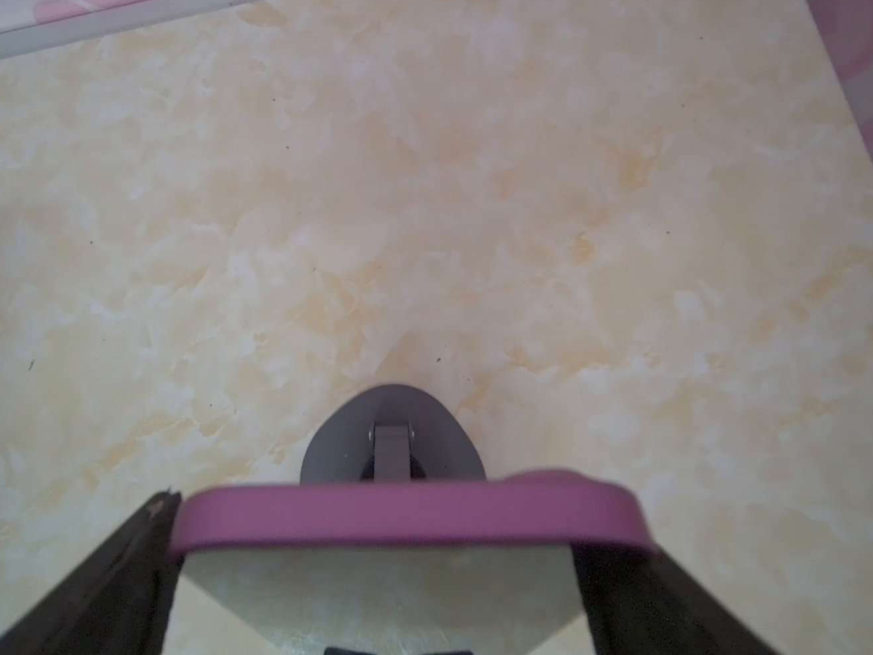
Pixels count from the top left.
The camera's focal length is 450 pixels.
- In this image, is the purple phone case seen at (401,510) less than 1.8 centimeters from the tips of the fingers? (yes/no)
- no
